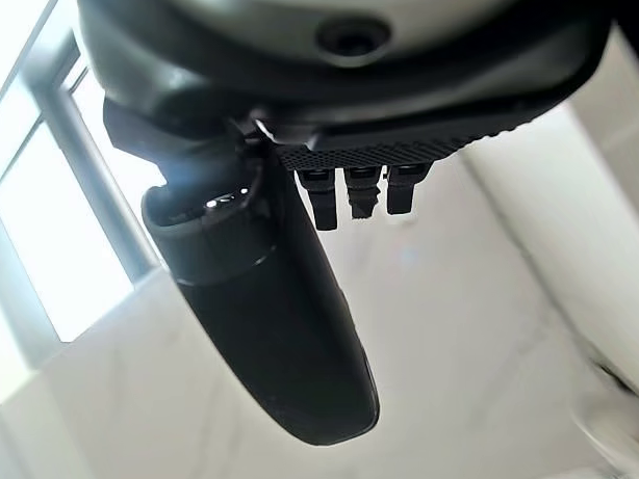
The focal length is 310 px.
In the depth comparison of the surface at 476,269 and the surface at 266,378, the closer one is the surface at 266,378.
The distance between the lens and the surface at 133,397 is 1069 mm.
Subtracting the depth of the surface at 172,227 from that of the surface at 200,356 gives 835 mm.
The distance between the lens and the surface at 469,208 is 655 mm.
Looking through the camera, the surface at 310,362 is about 76 mm away.
